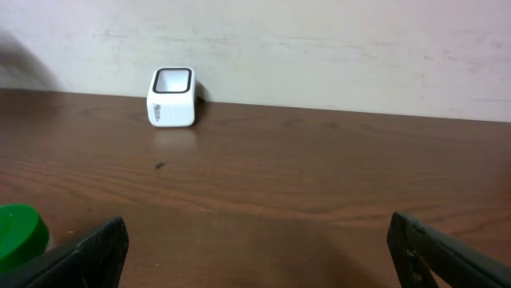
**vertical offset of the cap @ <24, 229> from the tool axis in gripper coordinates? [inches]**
2.7 inches down

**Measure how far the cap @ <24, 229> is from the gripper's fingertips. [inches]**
~7.9 inches

